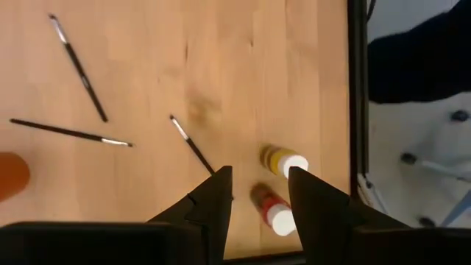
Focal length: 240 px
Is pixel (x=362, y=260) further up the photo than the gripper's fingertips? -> No.
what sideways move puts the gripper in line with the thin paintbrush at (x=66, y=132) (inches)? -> 8.8 inches to the left.
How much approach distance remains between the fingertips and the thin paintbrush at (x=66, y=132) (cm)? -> 17.8 centimetres.
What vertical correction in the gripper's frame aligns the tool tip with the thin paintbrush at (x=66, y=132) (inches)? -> 1.6 inches down.
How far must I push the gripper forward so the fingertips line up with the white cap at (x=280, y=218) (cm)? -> 10.0 centimetres.
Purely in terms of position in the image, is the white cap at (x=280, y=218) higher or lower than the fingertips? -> Lower.
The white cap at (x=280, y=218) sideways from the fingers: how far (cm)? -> 3.3 centimetres to the right.
